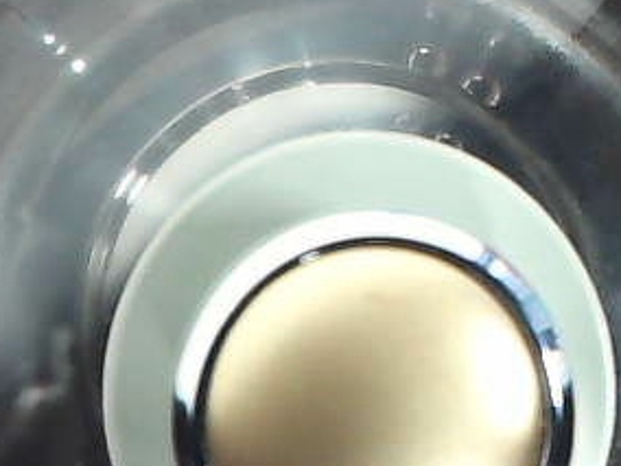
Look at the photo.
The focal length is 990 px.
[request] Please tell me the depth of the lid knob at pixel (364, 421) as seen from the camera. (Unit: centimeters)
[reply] 11.5 centimeters from the camera.
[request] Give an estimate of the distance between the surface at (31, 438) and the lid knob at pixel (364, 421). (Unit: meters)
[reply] 0.037 meters
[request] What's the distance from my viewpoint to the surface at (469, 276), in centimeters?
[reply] Roughly 11.7 centimeters.
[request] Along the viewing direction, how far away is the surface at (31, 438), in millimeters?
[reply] It's roughly 114 millimeters from the lens.
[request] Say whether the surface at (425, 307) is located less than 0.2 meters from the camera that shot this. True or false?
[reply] true
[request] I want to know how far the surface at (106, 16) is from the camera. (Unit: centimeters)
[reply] Roughly 19.6 centimeters from the viewpoint.
